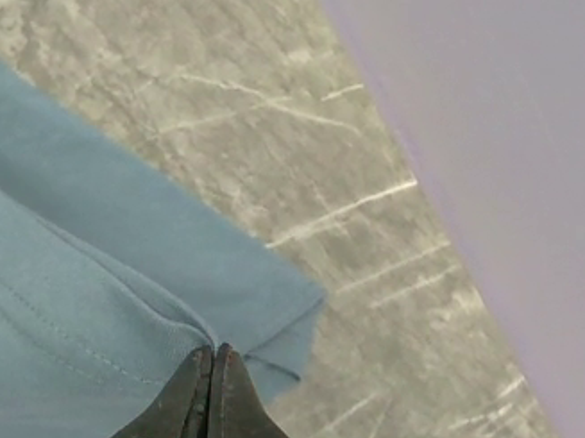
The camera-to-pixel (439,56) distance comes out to 38.2 centimeters.
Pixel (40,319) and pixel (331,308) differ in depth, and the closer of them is pixel (40,319).
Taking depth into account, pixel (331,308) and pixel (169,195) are 11.7 centimeters apart.
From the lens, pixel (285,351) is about 39.0 centimeters away.
